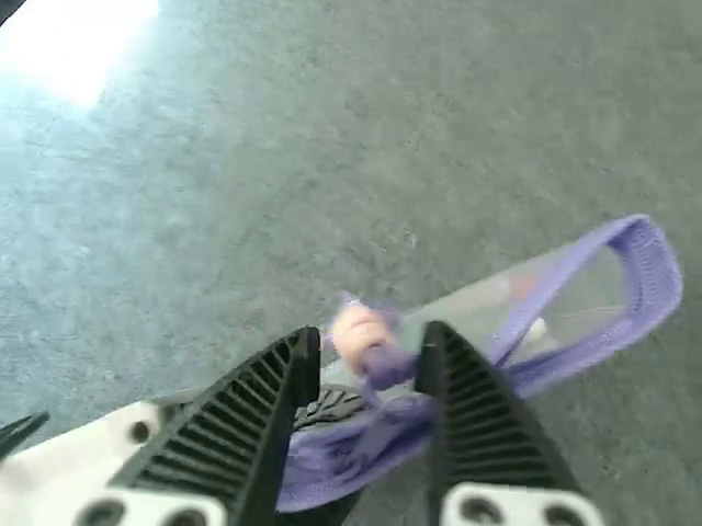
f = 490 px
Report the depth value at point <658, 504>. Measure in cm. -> 28.3 cm or so.
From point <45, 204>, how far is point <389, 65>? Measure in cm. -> I'd say 31.2 cm.
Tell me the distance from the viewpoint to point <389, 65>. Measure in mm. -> Close to 408 mm.
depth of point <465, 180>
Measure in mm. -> Point <465, 180> sits about 364 mm away.
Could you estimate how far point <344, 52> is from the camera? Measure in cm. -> Looks like 42.0 cm.
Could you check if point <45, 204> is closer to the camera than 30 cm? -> nope
